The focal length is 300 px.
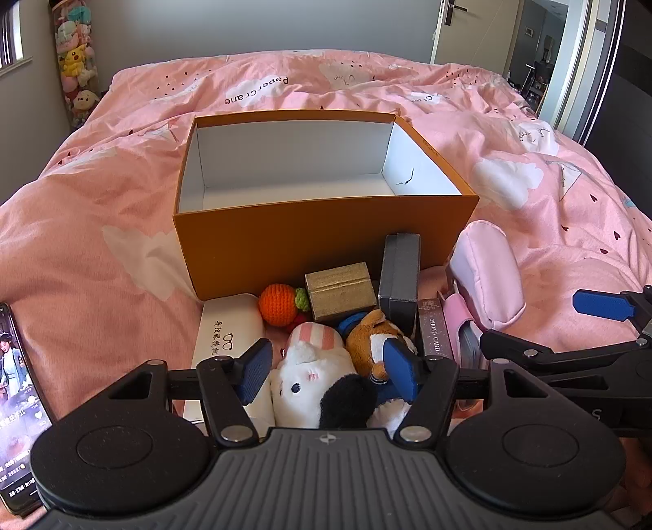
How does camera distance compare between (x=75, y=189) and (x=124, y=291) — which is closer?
(x=124, y=291)

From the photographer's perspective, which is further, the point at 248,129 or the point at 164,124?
the point at 164,124

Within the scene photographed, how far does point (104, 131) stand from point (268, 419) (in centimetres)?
74.7

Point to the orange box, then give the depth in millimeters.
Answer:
[326, 249], 287 millimeters

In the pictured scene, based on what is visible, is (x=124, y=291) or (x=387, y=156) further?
(x=387, y=156)

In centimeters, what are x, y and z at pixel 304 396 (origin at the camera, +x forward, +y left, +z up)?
(19.8, 1.6, -8.5)

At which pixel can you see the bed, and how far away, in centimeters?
(102, 253), 23.8 centimeters

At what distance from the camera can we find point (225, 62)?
909 mm

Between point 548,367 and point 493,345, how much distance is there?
0.05 metres

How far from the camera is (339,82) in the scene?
2.719ft

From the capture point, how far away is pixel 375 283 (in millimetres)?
343

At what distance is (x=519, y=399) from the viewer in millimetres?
64

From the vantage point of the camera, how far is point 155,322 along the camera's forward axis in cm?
25.0

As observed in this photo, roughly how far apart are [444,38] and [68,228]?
2372 mm

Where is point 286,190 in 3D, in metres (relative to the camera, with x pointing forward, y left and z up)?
(0.442, 0.061, 0.122)

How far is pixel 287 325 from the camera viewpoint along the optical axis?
29.5cm

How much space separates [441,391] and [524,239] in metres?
0.38

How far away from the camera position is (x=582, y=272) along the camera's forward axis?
24.9 cm

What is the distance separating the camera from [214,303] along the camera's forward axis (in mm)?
294
